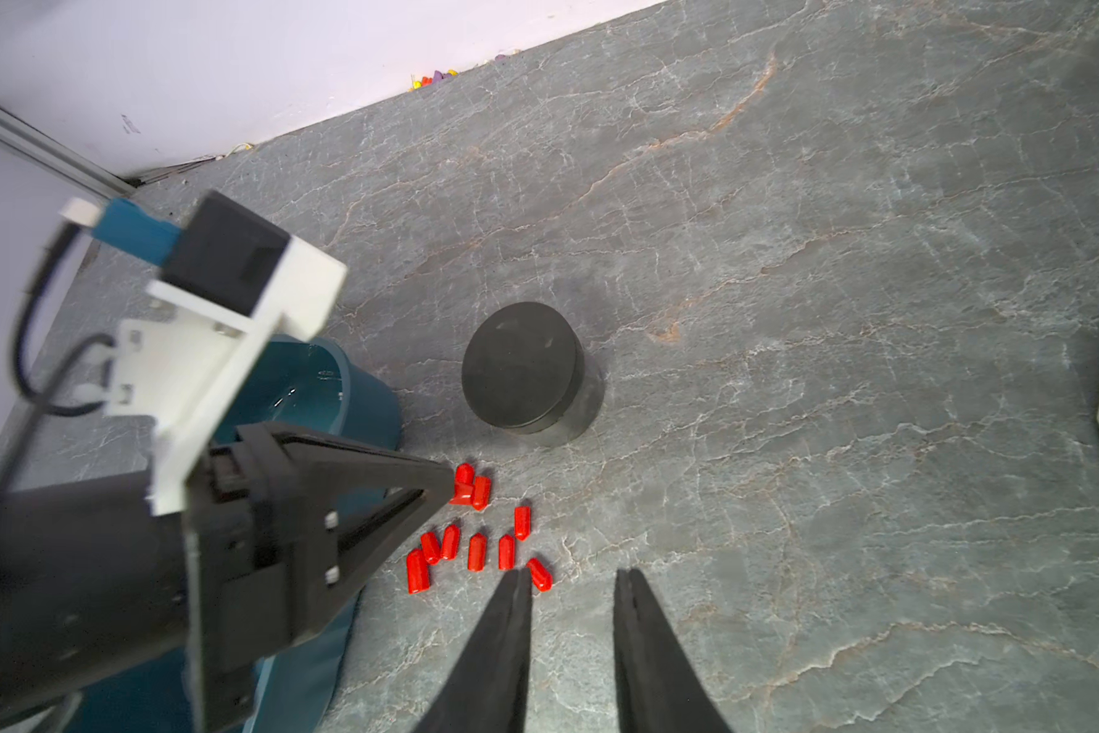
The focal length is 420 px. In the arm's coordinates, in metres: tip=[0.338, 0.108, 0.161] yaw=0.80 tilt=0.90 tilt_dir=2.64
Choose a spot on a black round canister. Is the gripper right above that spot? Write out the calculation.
Black round canister: at (524, 366)
Going straight down, the gripper lands at: (656, 567)
Gap right in the image: about -0.055 m
Gap up in the image: about 0.093 m
Image right, in the arm's axes = (cos(yaw), sin(yaw)) = (cos(0.80), sin(0.80)) = (0.697, 0.717)
Image up, in the arm's axes = (-sin(yaw), cos(yaw)) = (-0.717, 0.697)
Move = gap right * image right + gap up * image up = -0.055 * (0.697, 0.717) + 0.093 * (-0.717, 0.697) = (-0.105, 0.025) m
Target = tip + move = (0.338, 0.108) + (-0.105, 0.025) = (0.233, 0.133) m
Length of the move = sqrt((-0.105)^2 + 0.025^2) = 0.108 m
Lined up (within 0.02 m)? 0.108 >= 0.02, so no
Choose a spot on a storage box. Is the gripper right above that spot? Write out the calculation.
Storage box: at (312, 391)
Going straight down, the gripper lands at: (656, 567)
Gap right in the image: about -0.259 m
Gap up in the image: about 0.113 m
Image right, in the arm's axes = (cos(yaw), sin(yaw)) = (cos(0.80), sin(0.80)) = (0.697, 0.717)
Image up, in the arm's axes = (-sin(yaw), cos(yaw)) = (-0.717, 0.697)
Move = gap right * image right + gap up * image up = -0.259 * (0.697, 0.717) + 0.113 * (-0.717, 0.697) = (-0.262, -0.107) m
Target = tip + move = (0.338, 0.108) + (-0.262, -0.107) = (0.076, 0.001) m
Length of the move = sqrt((-0.262)^2 + (-0.107)^2) = 0.283 m
Lined up (within 0.02 m)? 0.283 >= 0.02, so no
